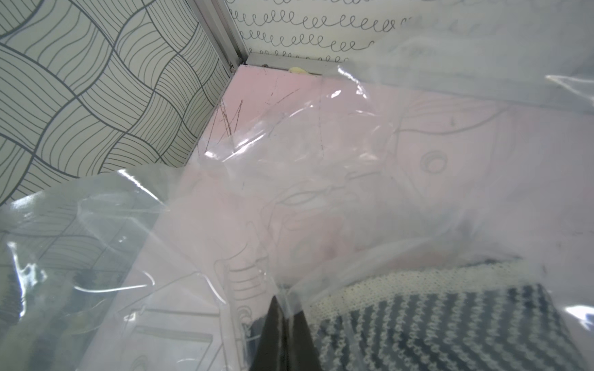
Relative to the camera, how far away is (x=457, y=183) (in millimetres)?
211

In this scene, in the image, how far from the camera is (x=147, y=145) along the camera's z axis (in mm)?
278

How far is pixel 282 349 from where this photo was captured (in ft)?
0.227

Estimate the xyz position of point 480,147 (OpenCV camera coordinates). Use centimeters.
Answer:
(16.8, -3.3, 21.8)

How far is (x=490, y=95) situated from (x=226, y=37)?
32.5 cm

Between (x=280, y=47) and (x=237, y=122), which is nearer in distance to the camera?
(x=237, y=122)

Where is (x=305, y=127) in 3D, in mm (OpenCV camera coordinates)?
(9, -63, 264)

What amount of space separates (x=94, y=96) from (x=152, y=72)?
2.72 inches

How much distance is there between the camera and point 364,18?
0.810ft

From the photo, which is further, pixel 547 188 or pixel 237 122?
pixel 237 122

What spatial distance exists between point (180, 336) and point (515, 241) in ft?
0.970

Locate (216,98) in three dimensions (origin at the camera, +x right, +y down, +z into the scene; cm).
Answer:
(-13.2, -13.4, 36.5)

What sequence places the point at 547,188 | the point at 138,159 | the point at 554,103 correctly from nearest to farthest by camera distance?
the point at 547,188, the point at 554,103, the point at 138,159

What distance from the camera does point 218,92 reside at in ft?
1.198

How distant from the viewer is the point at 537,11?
0.631ft

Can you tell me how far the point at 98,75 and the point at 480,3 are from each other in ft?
1.164

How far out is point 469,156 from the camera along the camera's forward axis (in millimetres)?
218

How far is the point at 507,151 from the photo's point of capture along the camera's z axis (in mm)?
213

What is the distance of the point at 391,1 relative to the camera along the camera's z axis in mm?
223

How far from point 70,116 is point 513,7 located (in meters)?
0.398

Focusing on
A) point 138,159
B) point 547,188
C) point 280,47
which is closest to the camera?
point 547,188

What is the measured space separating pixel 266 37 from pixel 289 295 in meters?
0.310

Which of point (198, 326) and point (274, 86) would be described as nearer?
point (198, 326)
